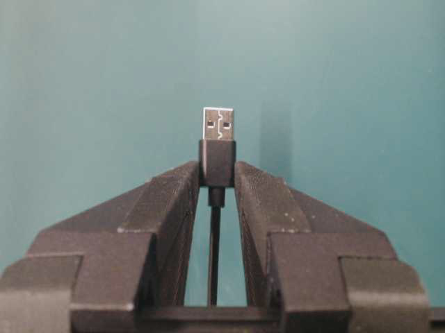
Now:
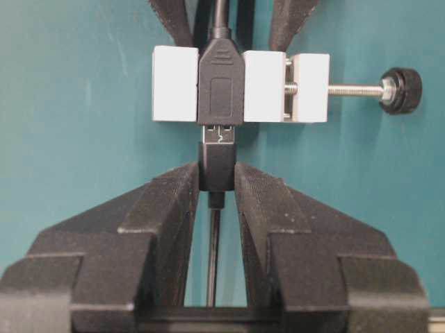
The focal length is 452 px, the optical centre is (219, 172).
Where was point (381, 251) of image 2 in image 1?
on the gripper
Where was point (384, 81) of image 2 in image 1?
out of view
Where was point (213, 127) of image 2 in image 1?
moved
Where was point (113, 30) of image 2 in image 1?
out of view
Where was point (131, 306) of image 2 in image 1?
on the gripper
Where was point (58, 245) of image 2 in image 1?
on the gripper
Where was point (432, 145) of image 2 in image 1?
out of view
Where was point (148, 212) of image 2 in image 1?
on the gripper
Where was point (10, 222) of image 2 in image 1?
out of view
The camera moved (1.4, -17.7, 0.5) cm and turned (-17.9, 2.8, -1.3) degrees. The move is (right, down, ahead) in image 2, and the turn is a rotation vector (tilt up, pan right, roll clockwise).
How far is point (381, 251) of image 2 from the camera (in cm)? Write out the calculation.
In image 1: it moves with the camera, so can't triangulate
Depth by eye ≈ 8.0 cm
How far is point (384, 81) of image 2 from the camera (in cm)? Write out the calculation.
In image 1: out of view, so can't triangulate
Depth by eye ≈ 17.5 cm
